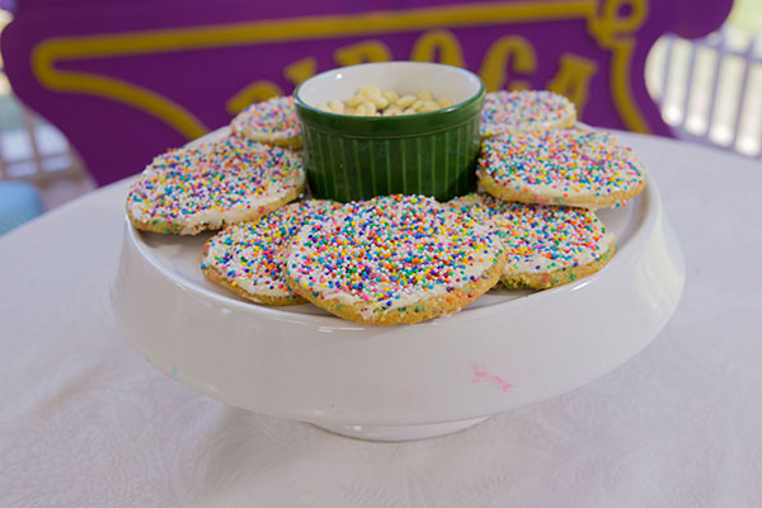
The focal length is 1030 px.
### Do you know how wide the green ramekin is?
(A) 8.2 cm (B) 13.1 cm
A

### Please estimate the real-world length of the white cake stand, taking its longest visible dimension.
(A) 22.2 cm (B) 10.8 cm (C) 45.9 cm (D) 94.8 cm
A

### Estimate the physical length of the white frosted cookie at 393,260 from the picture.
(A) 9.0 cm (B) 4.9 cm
A

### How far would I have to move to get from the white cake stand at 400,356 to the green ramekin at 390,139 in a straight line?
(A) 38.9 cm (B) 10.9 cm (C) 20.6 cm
B

